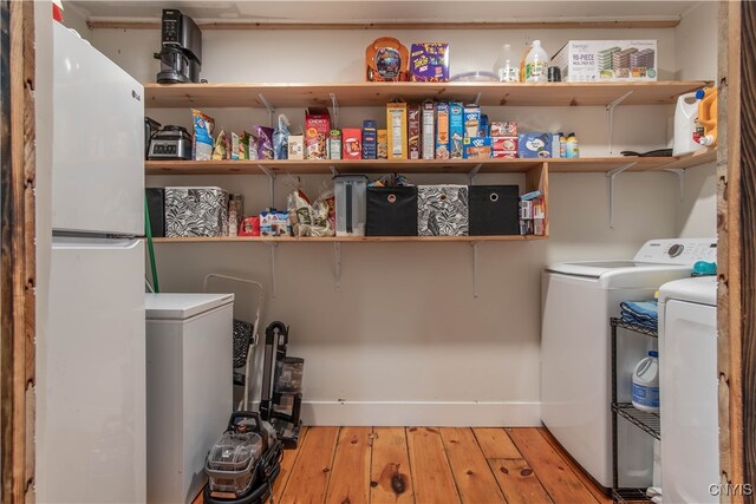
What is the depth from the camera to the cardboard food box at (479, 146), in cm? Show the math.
Edges: (463, 147), (492, 147)
Actual size parallel to the image plane ≈ 14.9 cm
Size in pixels = 492 − 463 = 29 px
Focal length ≈ 350 px
Depth = focal length × actual size ÷ size in pixels = 350 × 14.9 ÷ 29 = 179.8 cm
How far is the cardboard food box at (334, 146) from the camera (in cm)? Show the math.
Edges: (335, 129), (335, 159)
Actual size parallel to the image plane ≈ 16.3 cm
Size in pixels = 159 − 129 = 30 px
Depth = focal length × actual size ÷ size in pixels = 350 × 16.3 ÷ 30 = 190.2 cm
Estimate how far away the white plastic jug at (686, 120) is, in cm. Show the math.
Edges: (686, 93), (685, 154)
Actual size parallel to the image plane ≈ 30.6 cm
Size in pixels = √((686 − 685)² + (154 − 93)²) = 61 px
Depth = focal length × actual size ÷ size in pixels = 350 × 30.6 ÷ 61 = 175.6 cm
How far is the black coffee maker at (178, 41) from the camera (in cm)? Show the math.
Edges: (175, 8), (175, 83)
Actual size parallel to the image plane ≈ 39.4 cm
Size in pixels = 83 − 8 = 75 px
Depth = focal length × actual size ÷ size in pixels = 350 × 39.4 ÷ 75 = 183.9 cm
